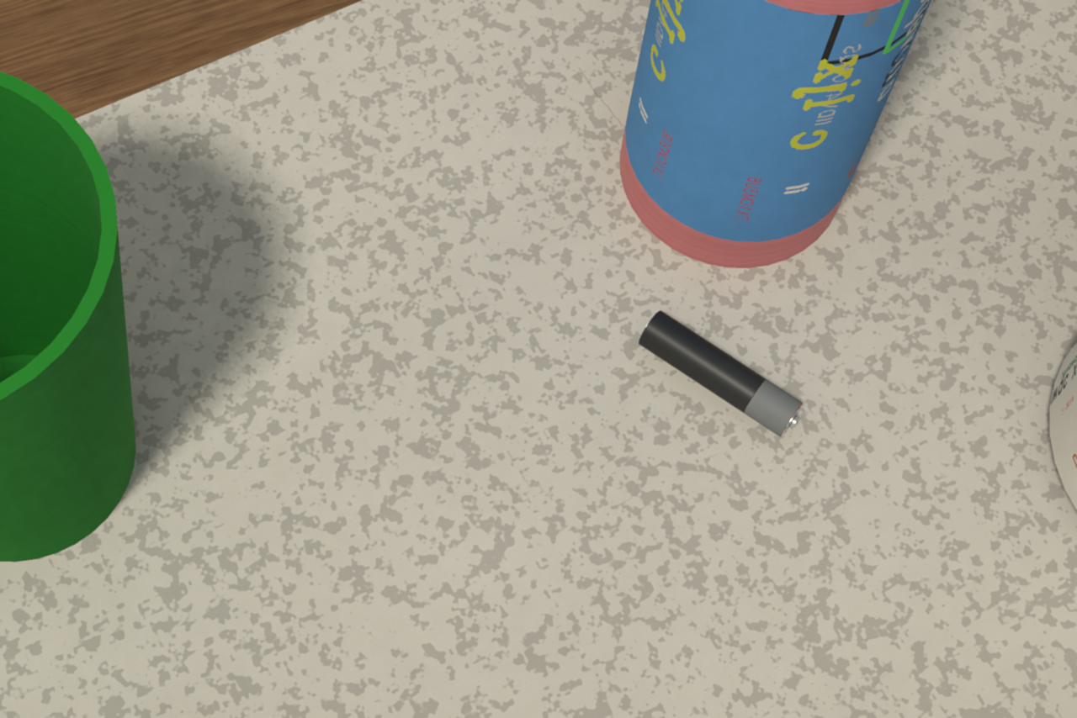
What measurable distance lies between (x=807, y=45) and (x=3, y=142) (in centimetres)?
17.0

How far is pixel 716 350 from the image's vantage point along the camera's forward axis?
45.7 cm

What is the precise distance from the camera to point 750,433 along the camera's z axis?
0.458 m

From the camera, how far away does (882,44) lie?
1.281 feet

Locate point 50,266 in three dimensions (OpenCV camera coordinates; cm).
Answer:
(-11.2, -2.1, 41.0)

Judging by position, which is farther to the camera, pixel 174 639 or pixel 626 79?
pixel 626 79

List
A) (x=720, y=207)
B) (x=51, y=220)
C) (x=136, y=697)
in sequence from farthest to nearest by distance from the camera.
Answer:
(x=720, y=207)
(x=136, y=697)
(x=51, y=220)

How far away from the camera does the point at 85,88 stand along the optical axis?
1381 millimetres

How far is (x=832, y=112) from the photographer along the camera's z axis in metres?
0.410

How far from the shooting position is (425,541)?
0.441 m

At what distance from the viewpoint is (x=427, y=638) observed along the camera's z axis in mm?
431

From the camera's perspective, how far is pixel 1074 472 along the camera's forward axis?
443 mm

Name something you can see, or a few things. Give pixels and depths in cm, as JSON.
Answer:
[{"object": "battery", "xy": [720, 373], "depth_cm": 45.4}]

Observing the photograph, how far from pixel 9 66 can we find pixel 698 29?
1094mm

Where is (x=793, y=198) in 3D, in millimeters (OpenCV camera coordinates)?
(63, -40, 446)

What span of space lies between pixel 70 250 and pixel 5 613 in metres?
0.092

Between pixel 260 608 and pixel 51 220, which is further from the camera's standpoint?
pixel 260 608

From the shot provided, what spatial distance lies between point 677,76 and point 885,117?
4.15 inches
